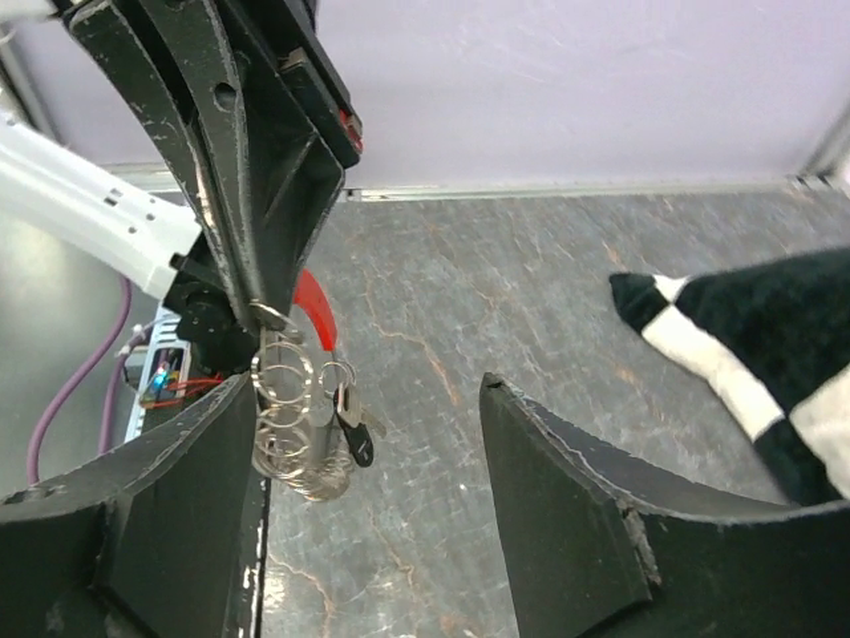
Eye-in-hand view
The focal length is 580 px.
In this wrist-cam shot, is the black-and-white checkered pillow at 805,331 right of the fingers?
yes

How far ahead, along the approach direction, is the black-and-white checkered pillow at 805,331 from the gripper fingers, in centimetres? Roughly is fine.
19 centimetres ahead.

